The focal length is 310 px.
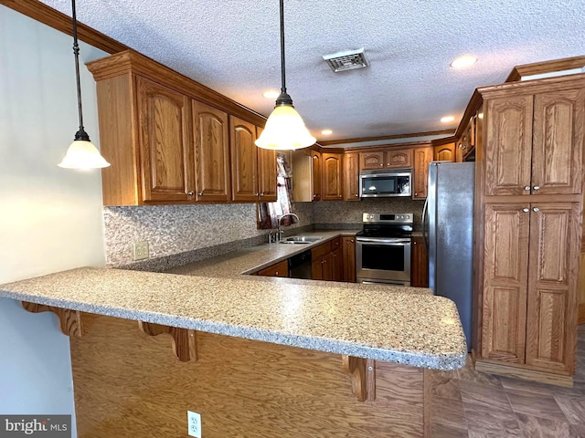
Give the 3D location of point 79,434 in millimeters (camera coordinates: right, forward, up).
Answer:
(-1195, 1729, -1211)

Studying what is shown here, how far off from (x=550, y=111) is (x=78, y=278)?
3000mm

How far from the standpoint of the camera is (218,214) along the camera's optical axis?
9.16 ft

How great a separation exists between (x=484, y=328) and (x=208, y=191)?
2315 mm

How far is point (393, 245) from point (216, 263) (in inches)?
102

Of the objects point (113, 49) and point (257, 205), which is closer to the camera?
point (113, 49)

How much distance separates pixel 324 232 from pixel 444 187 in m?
2.31

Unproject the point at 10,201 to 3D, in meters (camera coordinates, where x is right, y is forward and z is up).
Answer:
(-1.26, 1.38, 0.08)

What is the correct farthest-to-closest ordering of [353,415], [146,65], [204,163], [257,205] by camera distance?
[257,205]
[204,163]
[146,65]
[353,415]

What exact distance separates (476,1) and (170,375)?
91.0 inches

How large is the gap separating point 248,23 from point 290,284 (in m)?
1.34

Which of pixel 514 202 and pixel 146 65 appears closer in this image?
pixel 146 65

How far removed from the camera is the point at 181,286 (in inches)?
50.3

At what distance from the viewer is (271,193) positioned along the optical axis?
2.97m

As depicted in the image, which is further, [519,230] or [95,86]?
[519,230]

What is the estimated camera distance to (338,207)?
5.13 m

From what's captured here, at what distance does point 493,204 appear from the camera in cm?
227

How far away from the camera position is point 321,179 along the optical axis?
477 centimetres

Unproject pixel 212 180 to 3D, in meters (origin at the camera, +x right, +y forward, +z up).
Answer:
(-0.57, 2.19, 0.28)

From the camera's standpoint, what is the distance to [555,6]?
150 centimetres

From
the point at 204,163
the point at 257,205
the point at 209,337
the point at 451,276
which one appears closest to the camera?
the point at 209,337

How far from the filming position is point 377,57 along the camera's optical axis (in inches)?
78.4

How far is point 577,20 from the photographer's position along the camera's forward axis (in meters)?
1.62
